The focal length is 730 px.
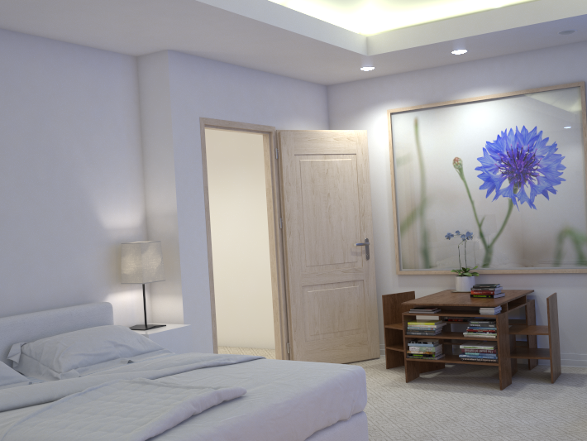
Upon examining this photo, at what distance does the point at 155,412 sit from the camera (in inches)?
114

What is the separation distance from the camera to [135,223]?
204 inches

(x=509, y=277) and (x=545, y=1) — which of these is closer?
(x=545, y=1)

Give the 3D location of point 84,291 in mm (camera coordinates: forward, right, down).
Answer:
(4787, -1353, 461)

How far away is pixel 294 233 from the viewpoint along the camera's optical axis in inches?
241

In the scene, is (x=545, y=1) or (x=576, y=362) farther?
(x=576, y=362)

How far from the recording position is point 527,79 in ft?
19.0

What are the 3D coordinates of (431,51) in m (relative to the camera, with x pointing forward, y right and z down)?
(5.61, 1.07, -1.30)

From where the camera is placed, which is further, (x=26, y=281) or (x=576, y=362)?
(x=576, y=362)

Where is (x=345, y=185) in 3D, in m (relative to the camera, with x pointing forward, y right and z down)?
(6.35, 0.46, -0.30)

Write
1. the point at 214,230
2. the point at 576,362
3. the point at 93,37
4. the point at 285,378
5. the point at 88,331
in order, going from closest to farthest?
the point at 285,378, the point at 88,331, the point at 93,37, the point at 576,362, the point at 214,230

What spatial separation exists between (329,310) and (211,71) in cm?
223

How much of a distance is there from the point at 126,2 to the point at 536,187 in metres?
3.46

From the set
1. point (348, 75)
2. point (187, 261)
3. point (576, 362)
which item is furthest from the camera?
point (348, 75)

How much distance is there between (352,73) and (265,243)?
6.44 feet

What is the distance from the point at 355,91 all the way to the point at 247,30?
2.14 metres

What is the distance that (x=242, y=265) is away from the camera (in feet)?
24.5

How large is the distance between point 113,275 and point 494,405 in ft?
8.74

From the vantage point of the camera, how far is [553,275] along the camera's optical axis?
5.73m

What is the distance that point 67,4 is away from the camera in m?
3.98

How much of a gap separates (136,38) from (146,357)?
203cm

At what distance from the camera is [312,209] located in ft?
20.3

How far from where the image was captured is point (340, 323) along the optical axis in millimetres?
6289
